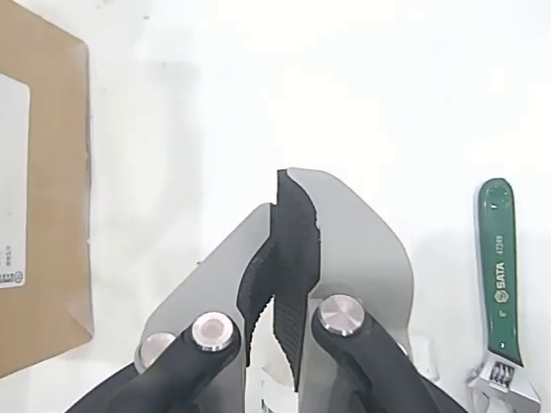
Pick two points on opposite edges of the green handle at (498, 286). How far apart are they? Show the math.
Real span ≈ 11.0 cm
Endpoints: (493, 178), (502, 355)
Span in pixels = √((502 − 493)² + (355 − 178)²) = 177 px
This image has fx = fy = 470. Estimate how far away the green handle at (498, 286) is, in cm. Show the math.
Distance from the camera = focal length × real span ÷ span in pixels = 470 × 11.0 ÷ 177 = 29.2 cm
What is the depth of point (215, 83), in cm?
34.5
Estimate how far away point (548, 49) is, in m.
0.291
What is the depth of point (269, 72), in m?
0.336
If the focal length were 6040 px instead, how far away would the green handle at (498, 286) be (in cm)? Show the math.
Distance from the camera = focal length × real span ÷ span in pixels = 6040 × 11.0 ÷ 177 = 375.4 cm
